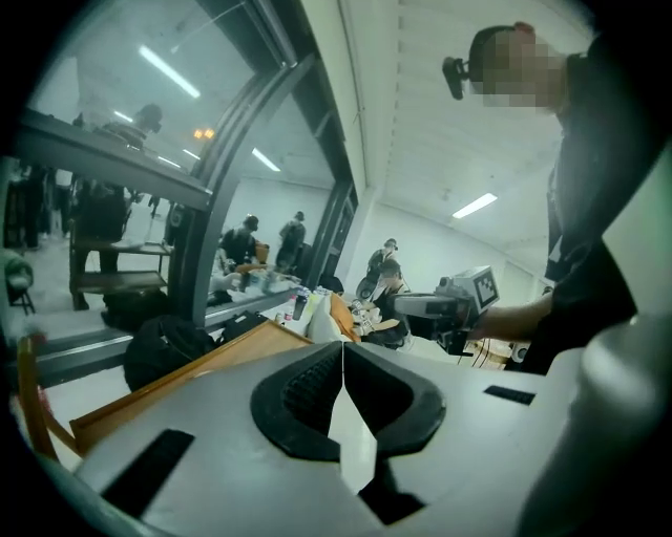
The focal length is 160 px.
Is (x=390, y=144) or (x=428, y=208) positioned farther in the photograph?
(x=428, y=208)

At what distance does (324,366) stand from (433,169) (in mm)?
3097

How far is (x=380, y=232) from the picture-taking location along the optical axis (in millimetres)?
3868

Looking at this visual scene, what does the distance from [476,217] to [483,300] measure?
3.948 meters

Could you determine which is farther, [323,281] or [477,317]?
[323,281]

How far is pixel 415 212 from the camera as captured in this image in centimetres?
374.1

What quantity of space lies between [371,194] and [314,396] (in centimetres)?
345.3

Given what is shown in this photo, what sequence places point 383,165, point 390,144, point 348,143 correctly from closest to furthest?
point 348,143 → point 390,144 → point 383,165

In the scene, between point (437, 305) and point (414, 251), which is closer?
point (437, 305)

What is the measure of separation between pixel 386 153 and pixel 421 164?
1.969 feet

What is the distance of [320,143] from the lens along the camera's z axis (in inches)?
56.58

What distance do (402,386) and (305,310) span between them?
1478 mm

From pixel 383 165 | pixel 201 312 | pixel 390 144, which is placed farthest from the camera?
pixel 383 165

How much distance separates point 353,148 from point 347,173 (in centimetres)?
47.1

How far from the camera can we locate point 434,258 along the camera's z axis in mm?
3655

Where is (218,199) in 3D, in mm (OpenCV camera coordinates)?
(-472, -265, 509)

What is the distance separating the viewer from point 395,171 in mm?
2678

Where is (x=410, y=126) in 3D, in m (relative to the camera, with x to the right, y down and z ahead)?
(0.915, -1.826, 1.552)

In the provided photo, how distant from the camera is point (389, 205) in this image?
386.0 cm

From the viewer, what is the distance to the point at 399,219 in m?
3.815

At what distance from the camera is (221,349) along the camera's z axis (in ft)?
1.110

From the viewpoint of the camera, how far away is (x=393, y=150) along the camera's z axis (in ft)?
7.051

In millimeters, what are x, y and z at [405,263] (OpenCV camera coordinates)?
(1644, -79, 3755)
